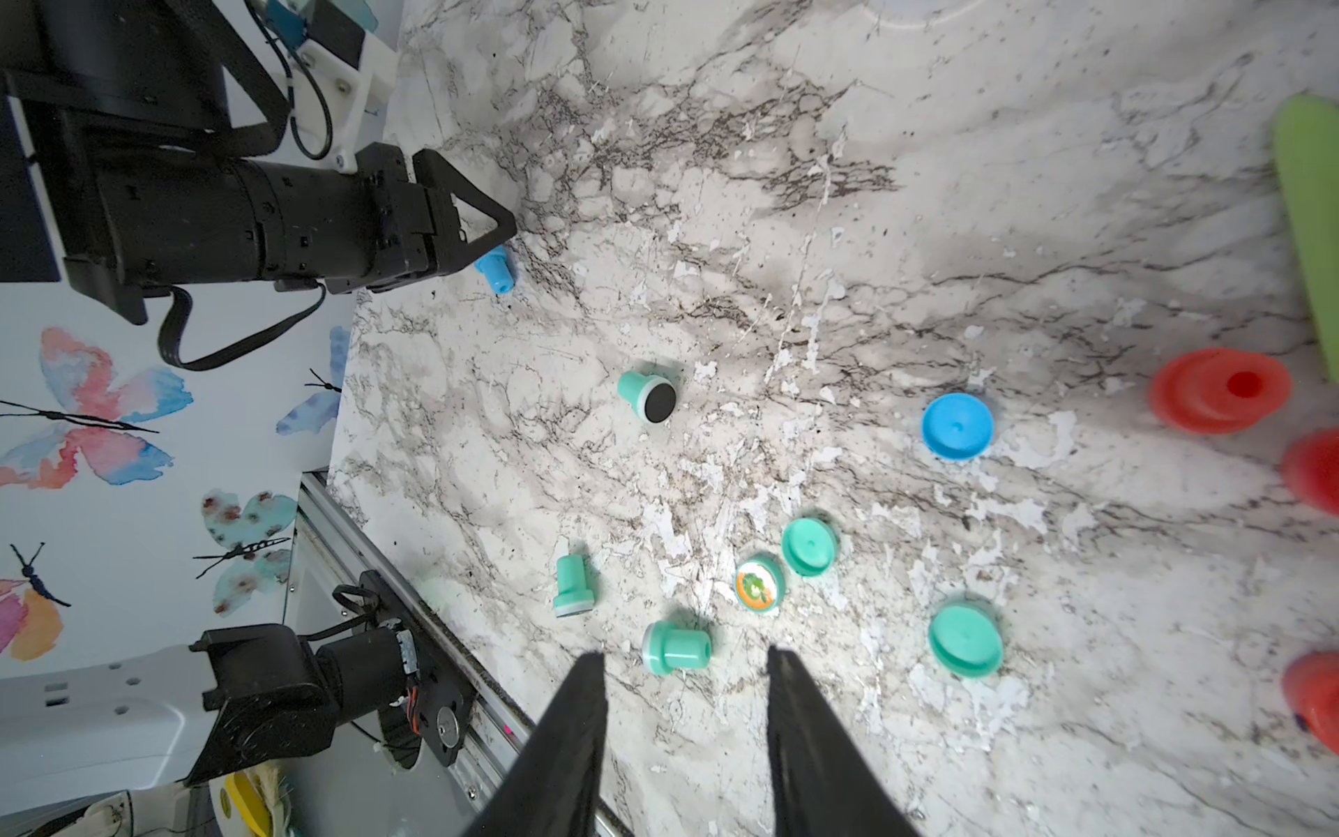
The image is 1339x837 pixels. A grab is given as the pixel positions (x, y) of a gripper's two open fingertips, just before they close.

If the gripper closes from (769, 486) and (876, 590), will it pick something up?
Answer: Yes

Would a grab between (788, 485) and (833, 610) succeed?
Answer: Yes

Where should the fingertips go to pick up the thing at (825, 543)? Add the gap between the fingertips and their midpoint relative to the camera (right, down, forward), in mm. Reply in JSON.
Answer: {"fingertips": [[784, 500], [839, 594]], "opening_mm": 48, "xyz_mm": [69, 60, 234]}

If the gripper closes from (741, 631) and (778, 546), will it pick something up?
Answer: No

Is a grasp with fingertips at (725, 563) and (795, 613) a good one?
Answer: Yes

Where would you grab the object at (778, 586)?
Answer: [[737, 542], [785, 628]]

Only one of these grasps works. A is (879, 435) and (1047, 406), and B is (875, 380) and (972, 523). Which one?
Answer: A

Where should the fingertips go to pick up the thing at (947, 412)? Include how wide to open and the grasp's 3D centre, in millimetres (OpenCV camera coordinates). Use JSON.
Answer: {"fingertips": [[946, 487], [969, 369]], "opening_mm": 48, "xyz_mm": [122, 5, 200]}

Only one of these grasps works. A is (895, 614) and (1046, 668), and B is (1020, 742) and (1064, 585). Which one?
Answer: A

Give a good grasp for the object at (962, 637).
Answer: [[903, 616], [1037, 658]]

